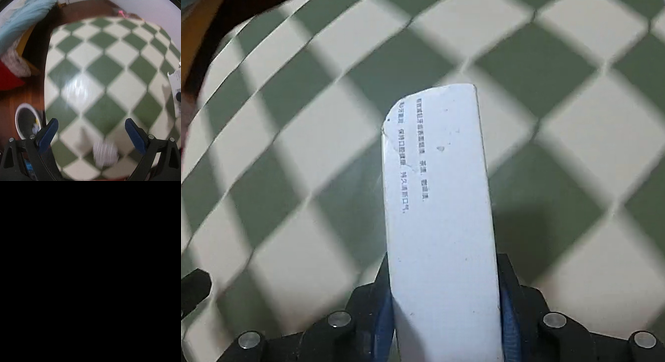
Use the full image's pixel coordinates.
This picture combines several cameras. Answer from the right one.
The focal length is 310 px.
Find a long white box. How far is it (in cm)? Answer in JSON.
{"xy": [441, 224], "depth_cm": 9.8}
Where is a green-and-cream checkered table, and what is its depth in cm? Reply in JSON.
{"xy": [623, 124], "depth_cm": 19.1}
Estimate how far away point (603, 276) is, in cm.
17.0
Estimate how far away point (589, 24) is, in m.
0.216
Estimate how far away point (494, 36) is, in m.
0.229
